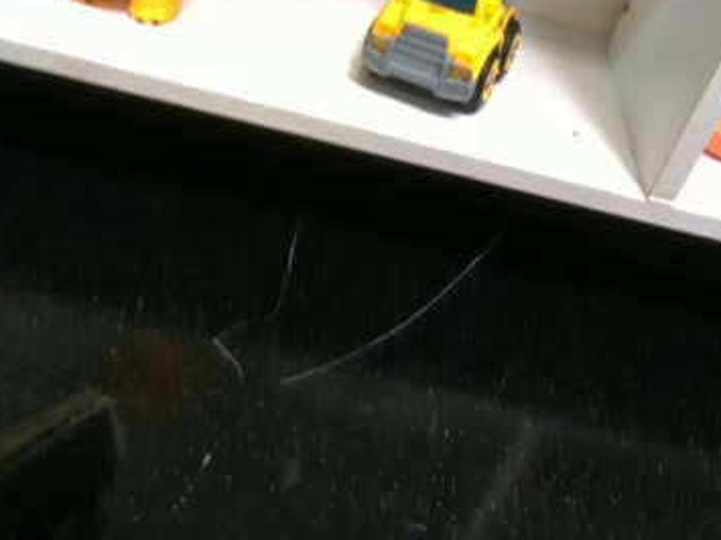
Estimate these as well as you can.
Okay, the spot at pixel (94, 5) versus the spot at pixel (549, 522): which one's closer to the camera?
The spot at pixel (549, 522) is nearer the lens.
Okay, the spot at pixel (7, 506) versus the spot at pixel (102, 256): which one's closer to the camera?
The spot at pixel (7, 506) is nearer the lens.
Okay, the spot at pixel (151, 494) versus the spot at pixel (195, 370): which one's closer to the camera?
The spot at pixel (151, 494) is nearer the lens.
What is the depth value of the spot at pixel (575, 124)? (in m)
Its depth is about 0.335m.
